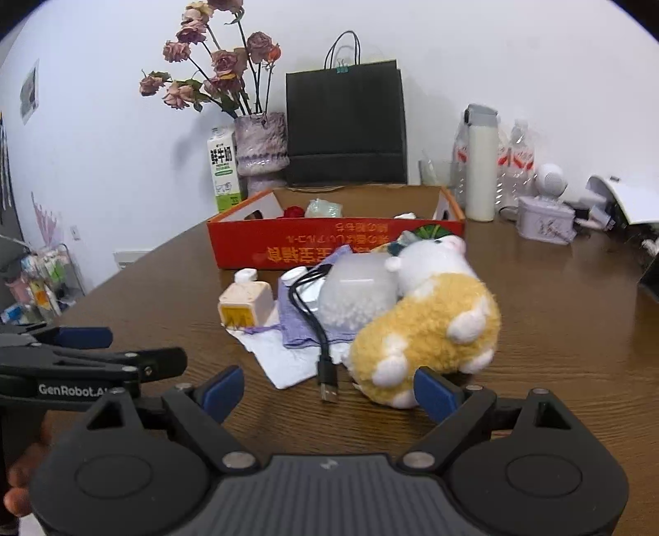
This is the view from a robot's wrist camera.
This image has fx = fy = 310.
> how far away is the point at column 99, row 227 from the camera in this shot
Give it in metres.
About 1.069 metres.
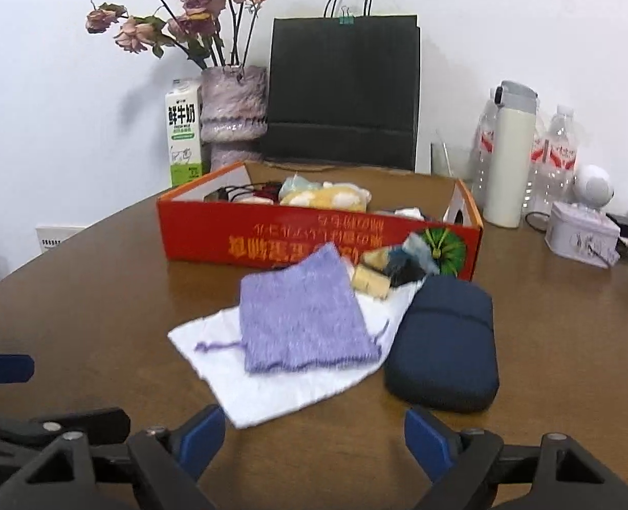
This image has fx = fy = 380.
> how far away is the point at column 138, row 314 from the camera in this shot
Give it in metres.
About 0.300 metres.
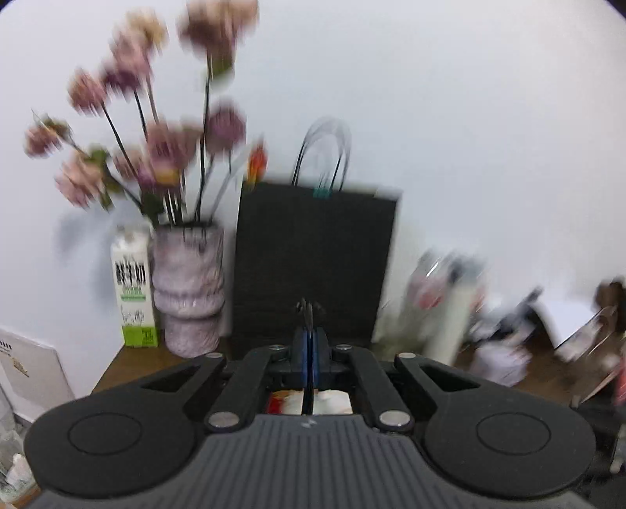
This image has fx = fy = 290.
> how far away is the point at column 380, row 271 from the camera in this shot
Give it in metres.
About 0.467 metres.
